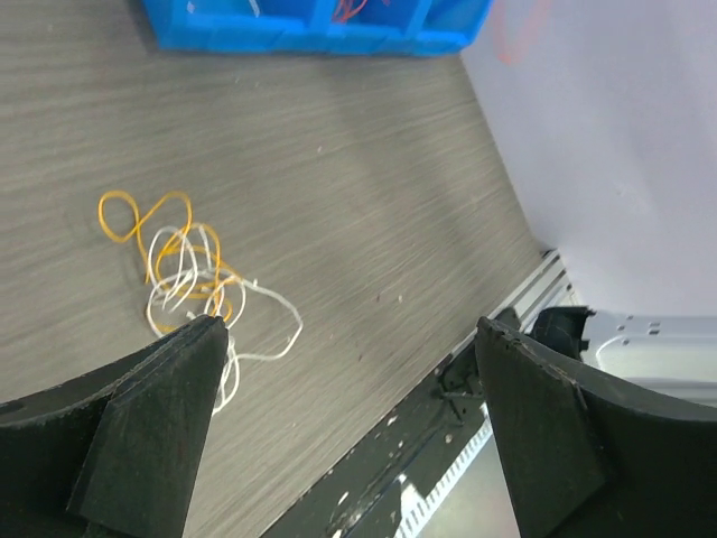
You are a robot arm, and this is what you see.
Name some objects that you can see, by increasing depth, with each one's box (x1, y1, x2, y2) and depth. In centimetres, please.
1. white string: [146, 225, 304, 415]; 35.1 cm
2. orange string: [97, 191, 242, 322]; 37.2 cm
3. blue plastic bin: [143, 0, 492, 56]; 50.9 cm
4. orange string: [491, 0, 552, 65]; 68.2 cm

